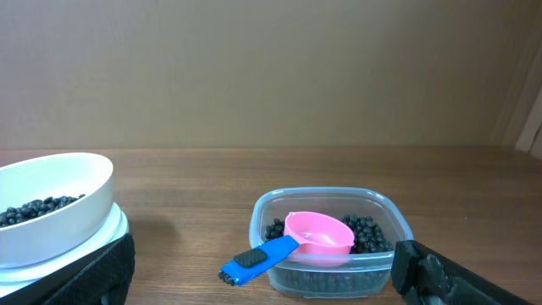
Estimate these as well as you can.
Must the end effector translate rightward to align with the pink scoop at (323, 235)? Yes.
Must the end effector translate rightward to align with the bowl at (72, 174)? No.
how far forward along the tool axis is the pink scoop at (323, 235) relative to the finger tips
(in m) 0.180 m.
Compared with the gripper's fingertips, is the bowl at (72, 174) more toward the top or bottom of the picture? Top.
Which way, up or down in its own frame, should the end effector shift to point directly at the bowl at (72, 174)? Down.
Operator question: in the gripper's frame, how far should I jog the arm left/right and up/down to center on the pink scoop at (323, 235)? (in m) Right 0.063 m, then down 0.152 m.
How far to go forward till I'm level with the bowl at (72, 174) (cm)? 26.9 cm.
